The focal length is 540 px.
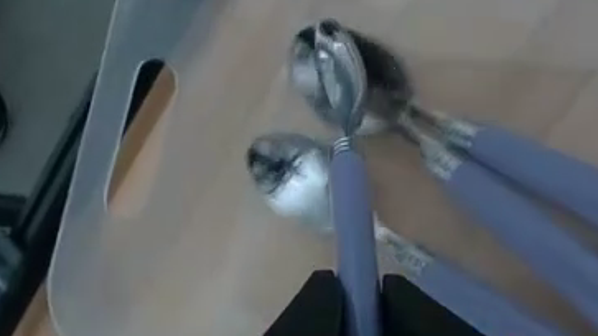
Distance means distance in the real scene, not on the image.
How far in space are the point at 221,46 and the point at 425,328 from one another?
19.9cm

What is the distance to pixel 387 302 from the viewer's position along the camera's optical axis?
0.292 ft

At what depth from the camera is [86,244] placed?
0.268 metres

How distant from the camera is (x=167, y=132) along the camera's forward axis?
25.9 centimetres

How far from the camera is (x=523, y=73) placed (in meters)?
0.179

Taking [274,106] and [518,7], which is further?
[274,106]

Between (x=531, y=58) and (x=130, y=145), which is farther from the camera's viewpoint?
(x=130, y=145)

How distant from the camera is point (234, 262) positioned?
22.5cm

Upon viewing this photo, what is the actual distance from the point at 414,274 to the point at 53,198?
19.2 cm

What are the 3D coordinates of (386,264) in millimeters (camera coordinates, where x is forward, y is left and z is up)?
(185, -31, -34)

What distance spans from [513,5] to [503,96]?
0.106ft

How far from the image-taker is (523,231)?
0.159m

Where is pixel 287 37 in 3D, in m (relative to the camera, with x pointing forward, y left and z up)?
(0.234, 0.005, 0.055)

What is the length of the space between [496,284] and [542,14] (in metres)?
0.092

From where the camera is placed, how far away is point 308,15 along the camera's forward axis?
9.04 inches

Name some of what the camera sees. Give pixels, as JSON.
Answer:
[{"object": "clear tub", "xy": [144, 10]}, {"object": "lilac handle", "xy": [340, 126]}]

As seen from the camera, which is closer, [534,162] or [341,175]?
[341,175]

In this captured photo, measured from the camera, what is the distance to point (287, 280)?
0.210 metres
